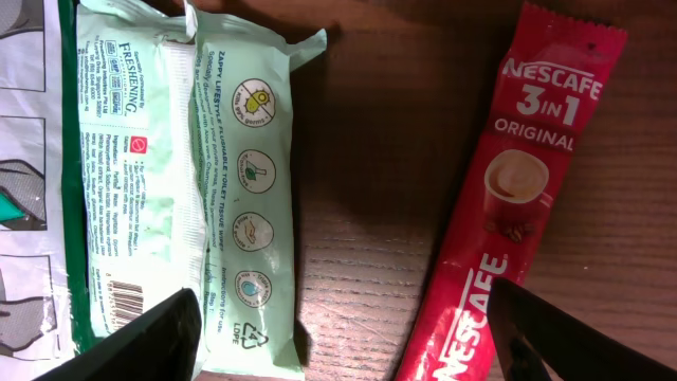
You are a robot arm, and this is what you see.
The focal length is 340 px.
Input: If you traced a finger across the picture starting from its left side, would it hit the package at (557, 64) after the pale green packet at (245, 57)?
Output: yes
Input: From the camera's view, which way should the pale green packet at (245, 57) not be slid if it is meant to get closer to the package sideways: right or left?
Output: left
